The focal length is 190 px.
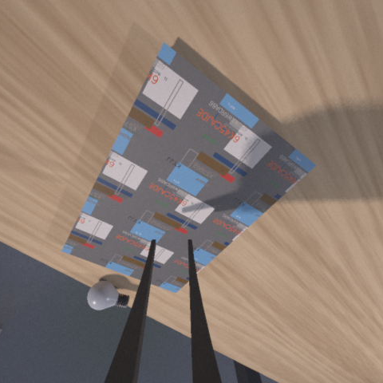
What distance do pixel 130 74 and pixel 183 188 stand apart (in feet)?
0.282

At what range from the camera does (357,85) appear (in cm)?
13.4

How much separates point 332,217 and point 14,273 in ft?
6.328

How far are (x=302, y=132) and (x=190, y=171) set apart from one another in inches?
3.48

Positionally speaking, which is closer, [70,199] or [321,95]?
[321,95]

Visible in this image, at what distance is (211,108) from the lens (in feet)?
0.411

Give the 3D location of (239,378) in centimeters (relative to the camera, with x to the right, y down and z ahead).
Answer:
(33.0, 130.2, 136.7)

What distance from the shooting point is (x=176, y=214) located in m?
0.168

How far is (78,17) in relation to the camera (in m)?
0.105

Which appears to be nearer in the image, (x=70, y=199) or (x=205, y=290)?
(x=70, y=199)

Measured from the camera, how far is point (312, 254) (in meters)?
0.222

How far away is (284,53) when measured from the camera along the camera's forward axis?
0.399 feet

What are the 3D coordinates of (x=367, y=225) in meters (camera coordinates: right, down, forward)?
(0.175, 0.035, 0.203)

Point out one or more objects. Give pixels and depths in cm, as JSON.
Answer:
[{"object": "bulb", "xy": [106, 296], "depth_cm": 20.7}, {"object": "book", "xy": [182, 177], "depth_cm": 15.0}]

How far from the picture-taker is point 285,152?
0.144 meters

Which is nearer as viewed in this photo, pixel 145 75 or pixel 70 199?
pixel 145 75

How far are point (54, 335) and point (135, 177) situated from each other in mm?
2604

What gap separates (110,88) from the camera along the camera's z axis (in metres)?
0.124
